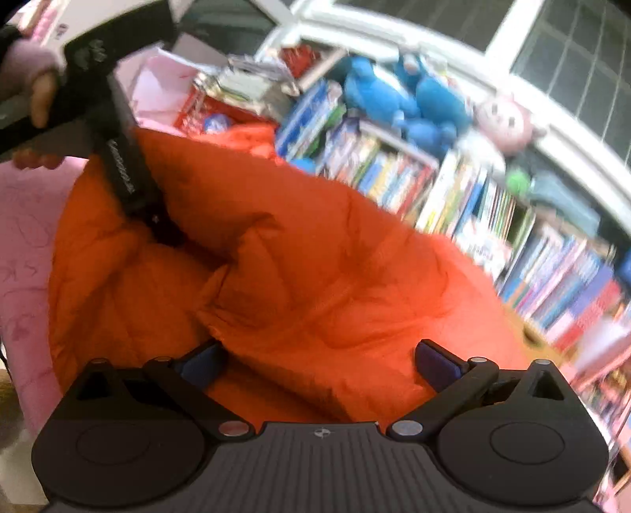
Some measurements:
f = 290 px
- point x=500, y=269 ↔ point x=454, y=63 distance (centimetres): 56.6
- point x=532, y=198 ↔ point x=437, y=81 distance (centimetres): 33.6
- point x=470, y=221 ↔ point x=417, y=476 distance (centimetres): 56.3
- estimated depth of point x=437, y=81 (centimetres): 51.5
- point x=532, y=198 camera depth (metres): 0.531
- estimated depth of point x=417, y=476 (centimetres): 4.1
